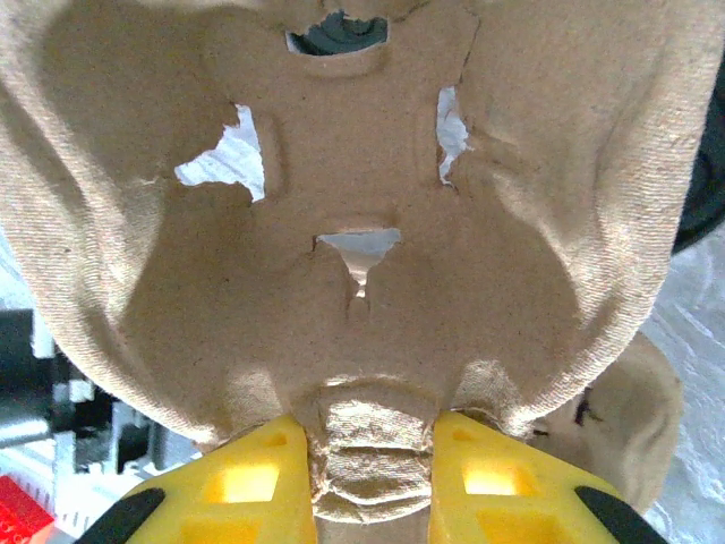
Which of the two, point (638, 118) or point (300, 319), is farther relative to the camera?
point (300, 319)

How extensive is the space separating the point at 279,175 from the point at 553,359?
0.228ft

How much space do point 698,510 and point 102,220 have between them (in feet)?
1.086

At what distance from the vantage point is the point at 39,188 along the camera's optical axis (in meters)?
0.064

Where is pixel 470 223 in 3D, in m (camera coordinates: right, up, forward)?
(0.024, 0.011, 0.098)

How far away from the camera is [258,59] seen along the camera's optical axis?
8.8 centimetres

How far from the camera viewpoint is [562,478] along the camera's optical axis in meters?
0.065

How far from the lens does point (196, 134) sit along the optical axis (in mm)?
87

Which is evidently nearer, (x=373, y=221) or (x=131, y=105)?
(x=131, y=105)

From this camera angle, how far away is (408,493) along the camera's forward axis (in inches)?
3.36

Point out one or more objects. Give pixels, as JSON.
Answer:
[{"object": "top carrier", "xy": [363, 227]}]

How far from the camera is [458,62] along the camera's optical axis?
0.282 ft

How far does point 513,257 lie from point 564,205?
1.6 centimetres

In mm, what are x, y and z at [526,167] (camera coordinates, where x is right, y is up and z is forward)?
(30, 19, 80)

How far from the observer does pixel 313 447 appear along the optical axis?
0.081 m

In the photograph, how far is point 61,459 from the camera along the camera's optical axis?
0.162 m

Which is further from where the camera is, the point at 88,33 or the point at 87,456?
the point at 87,456

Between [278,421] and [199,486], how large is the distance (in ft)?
0.079
